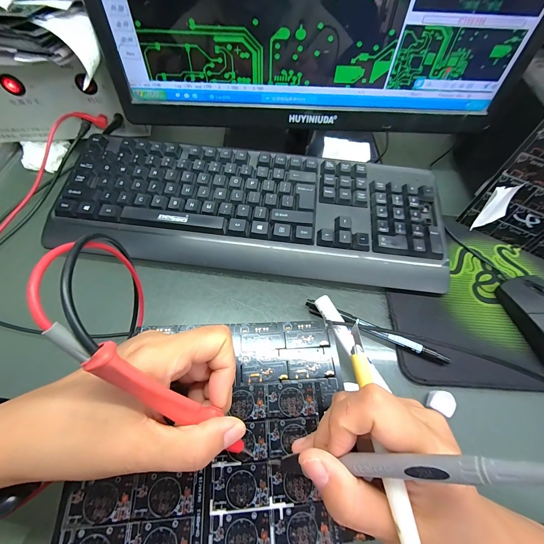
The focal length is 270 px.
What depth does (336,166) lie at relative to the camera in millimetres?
327

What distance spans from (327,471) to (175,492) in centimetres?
10.3

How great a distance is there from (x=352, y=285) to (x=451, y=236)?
6.06 inches

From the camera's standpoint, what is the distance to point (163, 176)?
0.31 metres

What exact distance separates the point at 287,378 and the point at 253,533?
3.64 inches

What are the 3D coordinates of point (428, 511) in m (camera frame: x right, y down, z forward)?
(0.074, 0.113, 0.126)

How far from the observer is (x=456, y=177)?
402mm

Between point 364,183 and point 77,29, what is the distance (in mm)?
334

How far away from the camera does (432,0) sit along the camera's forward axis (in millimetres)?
243

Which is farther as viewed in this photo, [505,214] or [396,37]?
[505,214]

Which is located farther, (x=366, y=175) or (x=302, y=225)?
(x=366, y=175)

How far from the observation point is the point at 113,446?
12.8cm

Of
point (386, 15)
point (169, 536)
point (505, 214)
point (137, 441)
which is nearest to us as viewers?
point (137, 441)

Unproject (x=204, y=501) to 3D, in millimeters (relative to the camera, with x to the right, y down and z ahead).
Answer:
(-42, 143, 166)

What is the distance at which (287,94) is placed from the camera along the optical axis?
303 millimetres

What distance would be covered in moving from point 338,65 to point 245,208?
178 millimetres

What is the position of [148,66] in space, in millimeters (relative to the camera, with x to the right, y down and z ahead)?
(-131, -217, 281)

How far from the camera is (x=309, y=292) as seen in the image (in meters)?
0.29

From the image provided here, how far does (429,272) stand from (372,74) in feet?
0.73

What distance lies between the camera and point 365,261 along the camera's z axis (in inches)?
11.18

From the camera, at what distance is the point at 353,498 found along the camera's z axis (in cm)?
12.7

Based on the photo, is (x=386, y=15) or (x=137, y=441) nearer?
(x=137, y=441)

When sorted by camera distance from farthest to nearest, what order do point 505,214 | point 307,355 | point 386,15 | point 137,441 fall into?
1. point 505,214
2. point 386,15
3. point 307,355
4. point 137,441
